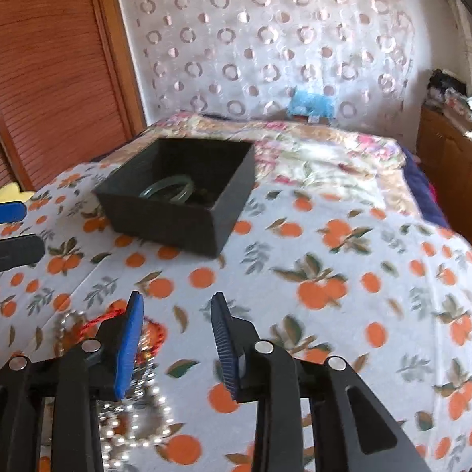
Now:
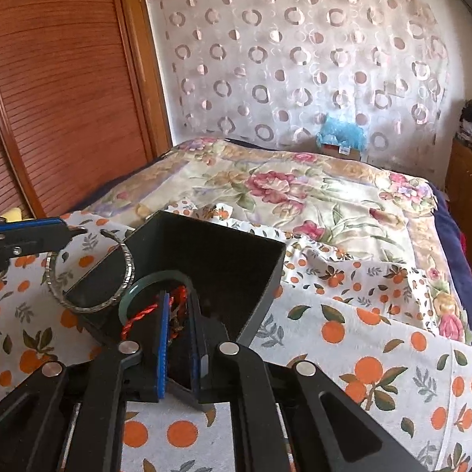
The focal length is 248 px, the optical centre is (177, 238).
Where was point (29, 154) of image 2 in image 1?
[19, 137]
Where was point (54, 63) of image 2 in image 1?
[38, 52]
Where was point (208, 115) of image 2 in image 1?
[180, 96]
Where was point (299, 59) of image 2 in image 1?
[266, 38]
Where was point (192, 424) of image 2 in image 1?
[206, 271]
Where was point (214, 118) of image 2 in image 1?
[186, 97]
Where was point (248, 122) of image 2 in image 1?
[219, 99]
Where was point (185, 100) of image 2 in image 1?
[157, 82]
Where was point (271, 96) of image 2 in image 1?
[241, 74]
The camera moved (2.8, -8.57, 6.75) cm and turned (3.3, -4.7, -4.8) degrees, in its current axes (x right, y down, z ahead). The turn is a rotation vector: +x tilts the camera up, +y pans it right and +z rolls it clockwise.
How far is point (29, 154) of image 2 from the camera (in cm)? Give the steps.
In image 1: (19, 137)
Lens distortion: too large to triangulate
Estimated depth: about 74.2 cm
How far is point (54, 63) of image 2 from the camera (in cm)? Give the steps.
In image 1: (38, 52)
Lens distortion: too large to triangulate
Estimated depth: about 68.4 cm
